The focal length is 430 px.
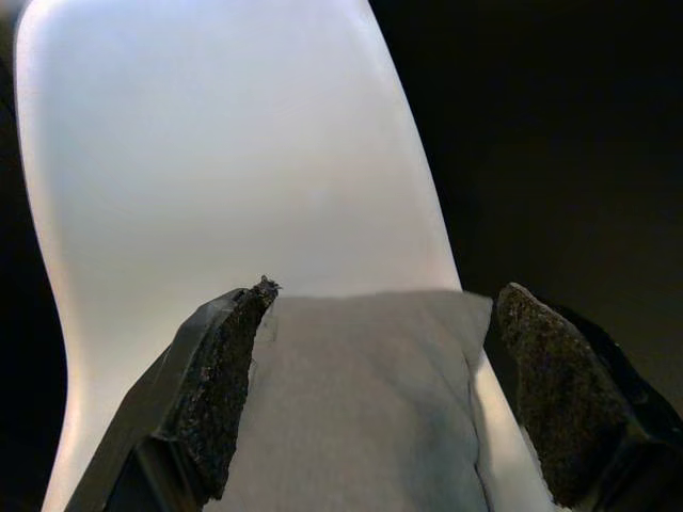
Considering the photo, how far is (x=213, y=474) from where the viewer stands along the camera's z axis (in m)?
0.078

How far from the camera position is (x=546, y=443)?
3.29 inches

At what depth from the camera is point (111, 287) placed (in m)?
0.413

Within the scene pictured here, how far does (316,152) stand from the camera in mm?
358

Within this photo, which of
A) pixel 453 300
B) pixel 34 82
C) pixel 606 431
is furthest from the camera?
pixel 453 300

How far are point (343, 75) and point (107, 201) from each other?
222mm

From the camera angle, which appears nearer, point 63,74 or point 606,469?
point 606,469

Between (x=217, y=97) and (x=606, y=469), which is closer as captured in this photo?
(x=606, y=469)

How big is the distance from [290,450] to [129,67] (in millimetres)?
305

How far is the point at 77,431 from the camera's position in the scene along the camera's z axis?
45.4 centimetres

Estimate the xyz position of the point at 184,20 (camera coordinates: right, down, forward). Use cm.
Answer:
(-11.4, -16.7, 31.2)

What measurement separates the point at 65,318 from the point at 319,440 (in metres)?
0.294

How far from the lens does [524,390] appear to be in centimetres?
9.2

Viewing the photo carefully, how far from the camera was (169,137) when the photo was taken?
0.348m

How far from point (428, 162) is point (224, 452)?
1.165 ft

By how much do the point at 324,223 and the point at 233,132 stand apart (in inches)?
4.33

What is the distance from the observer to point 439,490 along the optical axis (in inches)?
11.92

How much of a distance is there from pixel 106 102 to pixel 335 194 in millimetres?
192

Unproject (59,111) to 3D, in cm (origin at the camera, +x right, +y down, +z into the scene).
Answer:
(-21.1, -10.4, 32.1)

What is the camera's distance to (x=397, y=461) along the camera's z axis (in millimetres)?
306

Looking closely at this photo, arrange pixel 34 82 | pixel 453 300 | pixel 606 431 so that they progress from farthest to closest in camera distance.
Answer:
pixel 453 300
pixel 34 82
pixel 606 431

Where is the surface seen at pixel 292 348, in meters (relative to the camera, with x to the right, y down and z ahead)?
(-0.042, 0.084, 0.374)
